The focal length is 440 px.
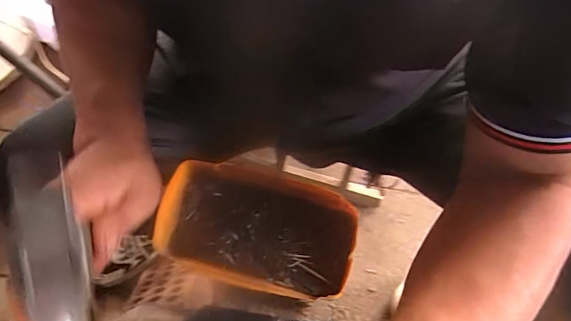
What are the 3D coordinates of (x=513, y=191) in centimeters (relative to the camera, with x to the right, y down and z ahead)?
(16.4, 2.2, 32.0)

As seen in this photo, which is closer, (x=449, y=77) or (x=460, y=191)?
(x=460, y=191)

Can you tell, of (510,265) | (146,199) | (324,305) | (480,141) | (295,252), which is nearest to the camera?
(510,265)

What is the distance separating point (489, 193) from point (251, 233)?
0.265 meters

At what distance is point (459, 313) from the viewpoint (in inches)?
10.93

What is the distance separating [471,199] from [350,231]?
174 mm

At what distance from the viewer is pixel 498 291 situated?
0.282 m

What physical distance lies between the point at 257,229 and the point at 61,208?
0.328 m

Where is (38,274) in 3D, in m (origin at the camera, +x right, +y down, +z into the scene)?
(-0.101, 0.047, 0.182)

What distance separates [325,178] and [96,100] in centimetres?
57.2

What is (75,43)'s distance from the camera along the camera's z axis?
391mm

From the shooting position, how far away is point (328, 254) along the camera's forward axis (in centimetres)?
49.9

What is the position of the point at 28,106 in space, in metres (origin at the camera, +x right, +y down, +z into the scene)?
(-0.554, -0.117, 0.957)

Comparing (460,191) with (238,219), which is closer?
(460,191)

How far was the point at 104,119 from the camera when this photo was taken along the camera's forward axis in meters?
0.369

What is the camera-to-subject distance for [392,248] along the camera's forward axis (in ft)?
2.859

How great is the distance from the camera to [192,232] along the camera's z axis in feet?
1.687

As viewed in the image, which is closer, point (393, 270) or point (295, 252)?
point (295, 252)

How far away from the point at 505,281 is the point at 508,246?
0.024m

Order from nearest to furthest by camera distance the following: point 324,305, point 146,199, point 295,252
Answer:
1. point 146,199
2. point 295,252
3. point 324,305

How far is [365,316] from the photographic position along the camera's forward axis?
84.0 centimetres

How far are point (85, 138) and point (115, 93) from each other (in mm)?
46

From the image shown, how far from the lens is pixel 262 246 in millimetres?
503
